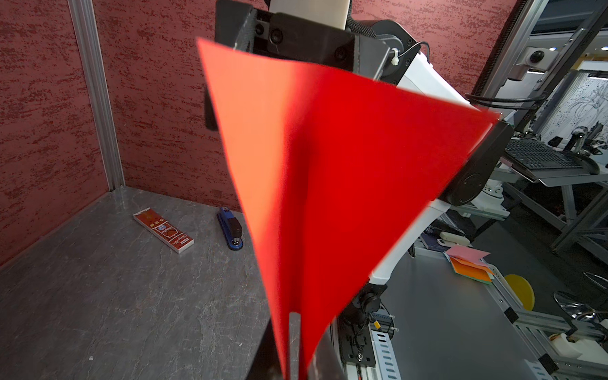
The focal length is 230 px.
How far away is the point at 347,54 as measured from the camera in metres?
0.134

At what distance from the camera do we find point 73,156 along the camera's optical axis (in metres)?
0.595

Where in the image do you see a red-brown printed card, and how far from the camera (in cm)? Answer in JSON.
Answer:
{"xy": [164, 230], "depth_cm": 62.4}

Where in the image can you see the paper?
[342,158]

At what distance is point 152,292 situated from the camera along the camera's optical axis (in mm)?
493

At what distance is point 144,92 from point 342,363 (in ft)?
2.657

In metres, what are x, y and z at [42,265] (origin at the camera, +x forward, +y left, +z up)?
(0.481, 0.574, -0.155)

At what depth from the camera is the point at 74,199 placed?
0.626m

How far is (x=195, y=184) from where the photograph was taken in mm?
764

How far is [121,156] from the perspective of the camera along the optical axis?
0.725m

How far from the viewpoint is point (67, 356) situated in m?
0.375

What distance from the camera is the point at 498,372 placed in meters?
0.533

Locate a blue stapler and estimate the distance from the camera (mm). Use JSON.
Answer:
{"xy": [231, 228], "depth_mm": 642}

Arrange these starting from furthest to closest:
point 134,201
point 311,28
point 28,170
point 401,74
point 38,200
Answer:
point 134,201 → point 38,200 → point 28,170 → point 401,74 → point 311,28

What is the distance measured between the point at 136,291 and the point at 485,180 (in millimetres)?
688

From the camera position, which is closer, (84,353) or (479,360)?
(84,353)

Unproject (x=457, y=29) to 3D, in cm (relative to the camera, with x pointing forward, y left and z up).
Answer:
(55.5, -36.8, 36.2)

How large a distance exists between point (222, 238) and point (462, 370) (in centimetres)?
64.3

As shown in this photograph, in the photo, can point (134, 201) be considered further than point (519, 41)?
Yes

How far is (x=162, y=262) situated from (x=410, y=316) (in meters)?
0.634
